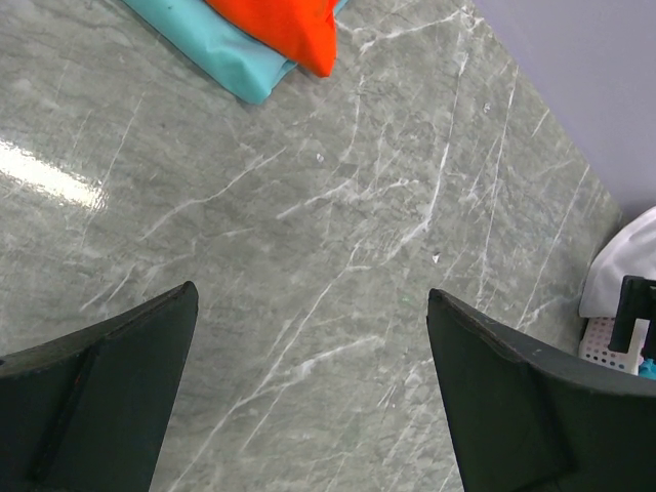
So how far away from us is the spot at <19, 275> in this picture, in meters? 0.229
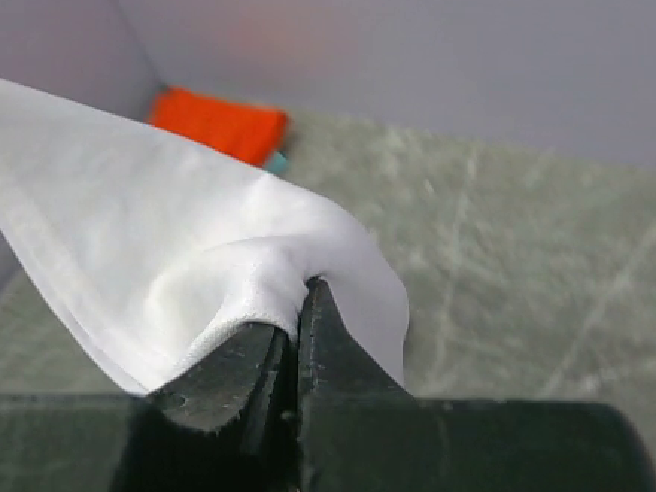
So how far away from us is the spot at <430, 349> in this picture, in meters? 0.612
